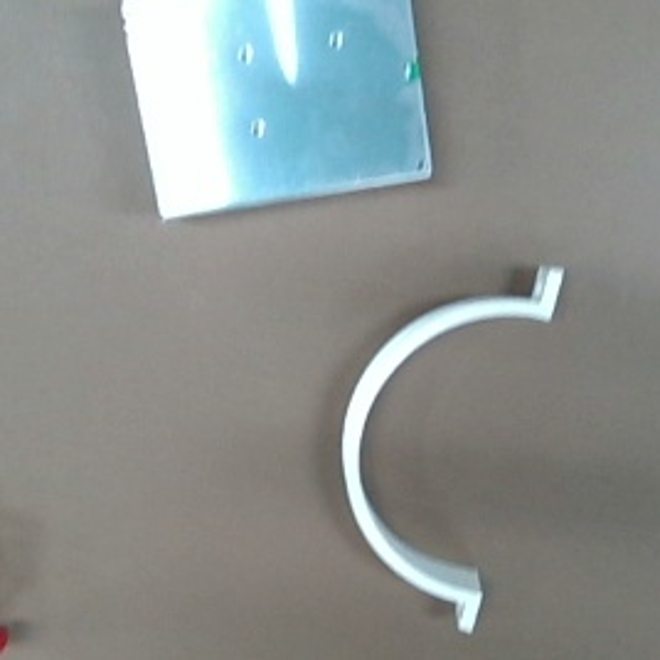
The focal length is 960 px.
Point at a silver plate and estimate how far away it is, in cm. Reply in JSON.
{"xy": [279, 92], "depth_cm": 43.9}
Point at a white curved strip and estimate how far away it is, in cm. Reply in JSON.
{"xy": [449, 582], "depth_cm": 51.7}
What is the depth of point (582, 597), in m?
0.546
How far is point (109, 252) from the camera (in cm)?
48.9
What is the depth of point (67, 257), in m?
0.488
